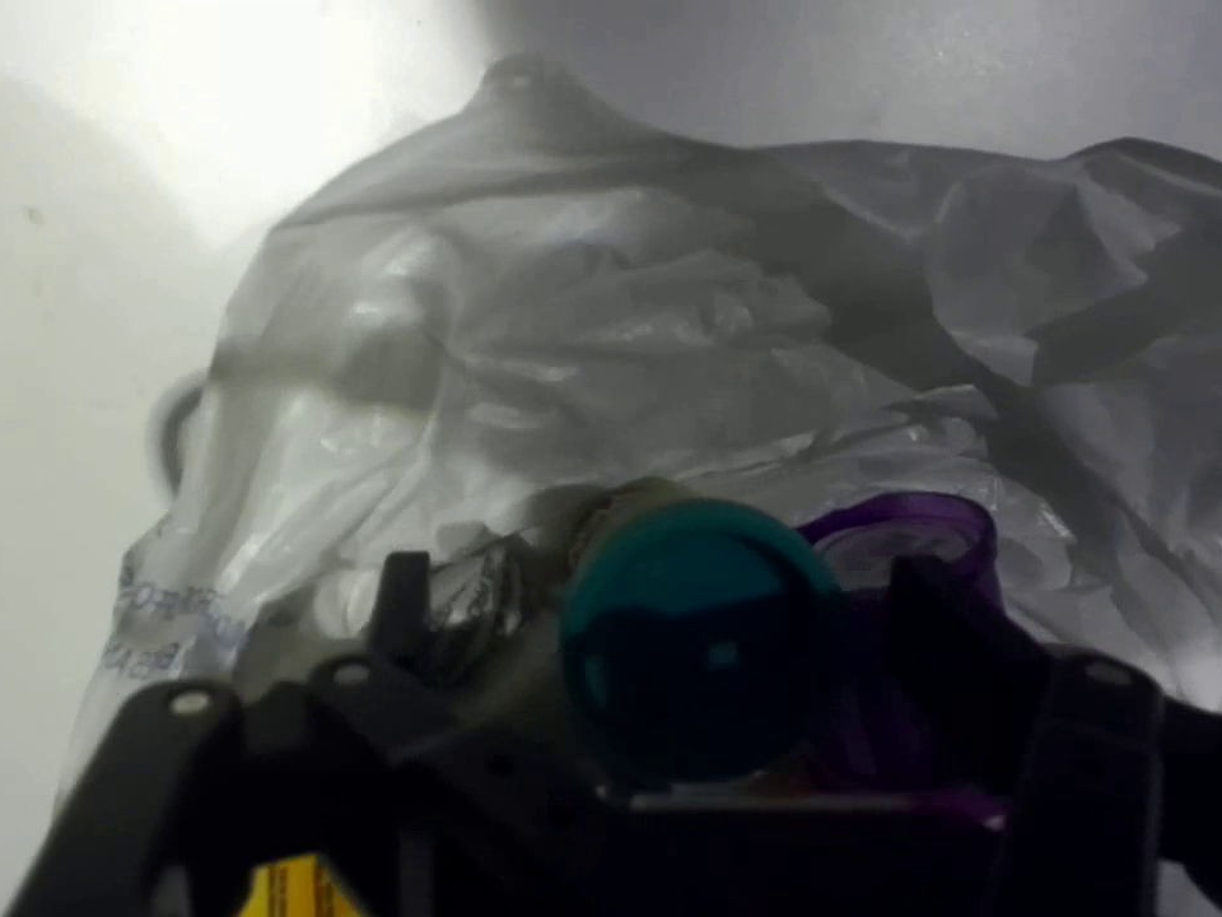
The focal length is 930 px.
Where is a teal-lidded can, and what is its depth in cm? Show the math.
Location: (700, 624)
Opposite edges: (559, 612), (824, 687)
Size in pixels = sqrt((824 - 559)^2 + (687 - 612)^2) = 275 px
True size: about 4.6 cm
Distance = focal length * true size / size in pixels = 930 * 4.6 / 275 = 15.6 cm
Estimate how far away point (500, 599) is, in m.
0.178
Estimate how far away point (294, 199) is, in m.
0.196
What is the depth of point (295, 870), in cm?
19.5
